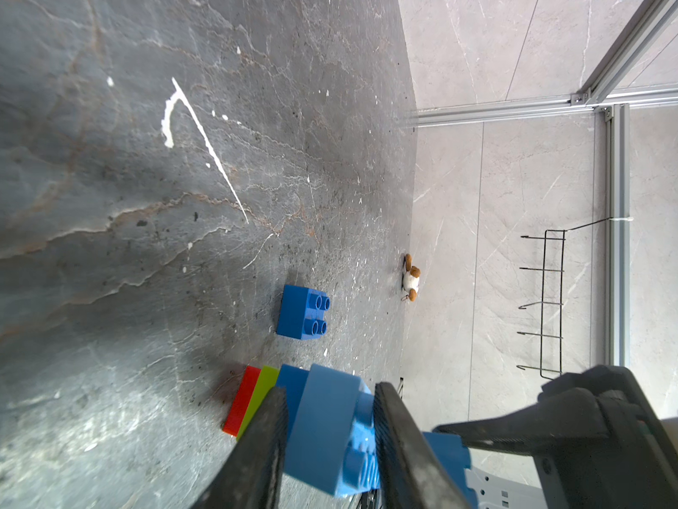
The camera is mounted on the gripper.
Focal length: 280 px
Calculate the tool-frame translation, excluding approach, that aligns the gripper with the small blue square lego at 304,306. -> left 0.017 metres; down 0.032 metres
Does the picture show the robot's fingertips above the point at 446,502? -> yes
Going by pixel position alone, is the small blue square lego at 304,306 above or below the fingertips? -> above
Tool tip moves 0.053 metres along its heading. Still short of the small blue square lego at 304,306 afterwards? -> yes
